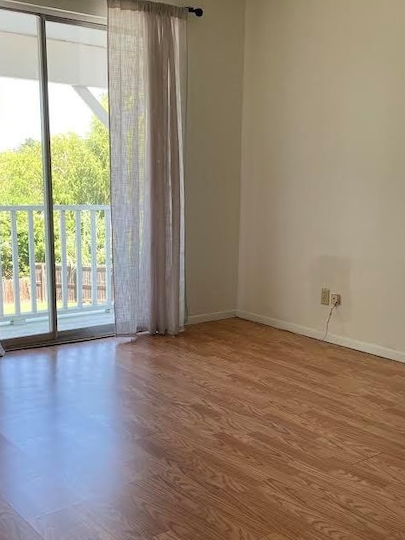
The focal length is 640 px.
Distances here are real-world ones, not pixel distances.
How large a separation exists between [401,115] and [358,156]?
1.27 feet

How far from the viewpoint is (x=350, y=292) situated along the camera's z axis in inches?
172

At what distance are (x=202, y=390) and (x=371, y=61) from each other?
92.2 inches

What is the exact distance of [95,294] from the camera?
5.38 metres

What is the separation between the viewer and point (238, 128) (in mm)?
5113

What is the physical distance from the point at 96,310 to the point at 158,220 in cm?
125

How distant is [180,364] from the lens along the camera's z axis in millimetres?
3928

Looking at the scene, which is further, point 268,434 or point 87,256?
point 87,256

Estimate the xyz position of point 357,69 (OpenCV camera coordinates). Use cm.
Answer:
(100, -129, 424)

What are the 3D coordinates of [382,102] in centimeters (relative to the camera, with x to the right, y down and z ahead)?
(113, -104, 409)

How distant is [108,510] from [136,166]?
2.70 metres

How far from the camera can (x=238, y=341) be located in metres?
4.52

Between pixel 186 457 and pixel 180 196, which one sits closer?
pixel 186 457

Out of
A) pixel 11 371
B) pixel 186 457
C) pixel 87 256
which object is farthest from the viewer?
pixel 87 256

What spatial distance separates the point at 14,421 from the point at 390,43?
3.11 m

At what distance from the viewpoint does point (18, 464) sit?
2.53 metres

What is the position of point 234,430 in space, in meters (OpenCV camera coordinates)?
(0.15, 0.75, 2.90)

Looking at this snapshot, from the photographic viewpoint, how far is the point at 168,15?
4.45 metres

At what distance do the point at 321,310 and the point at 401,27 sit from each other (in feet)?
6.18

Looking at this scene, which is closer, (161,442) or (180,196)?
(161,442)

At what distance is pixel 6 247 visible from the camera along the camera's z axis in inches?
188

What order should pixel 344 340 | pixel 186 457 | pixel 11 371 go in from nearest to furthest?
pixel 186 457 < pixel 11 371 < pixel 344 340

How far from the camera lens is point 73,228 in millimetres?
5139
